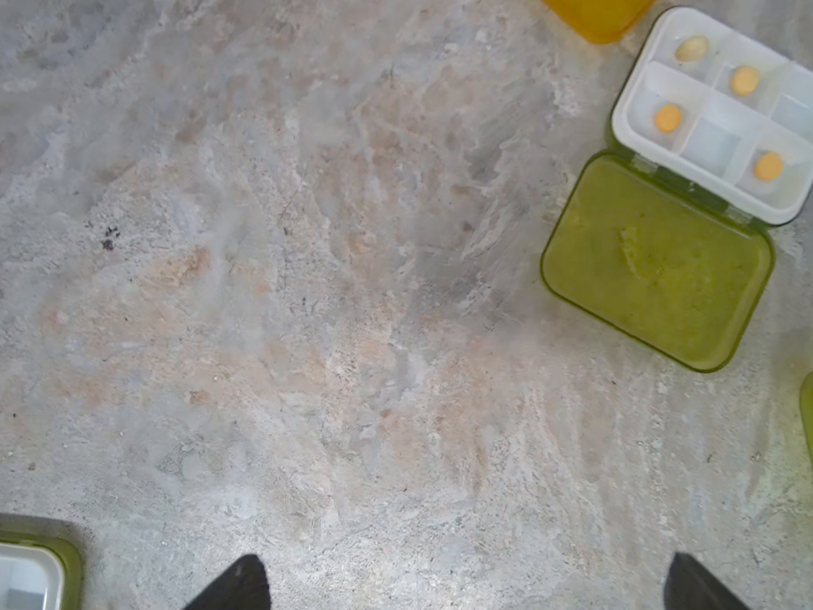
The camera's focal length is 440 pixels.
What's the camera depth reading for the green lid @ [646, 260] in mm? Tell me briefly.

Close to 218mm.

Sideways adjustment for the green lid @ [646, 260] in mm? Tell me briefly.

Approximately 91mm to the right.

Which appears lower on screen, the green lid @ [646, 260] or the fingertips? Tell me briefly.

The fingertips are lower in the frame.

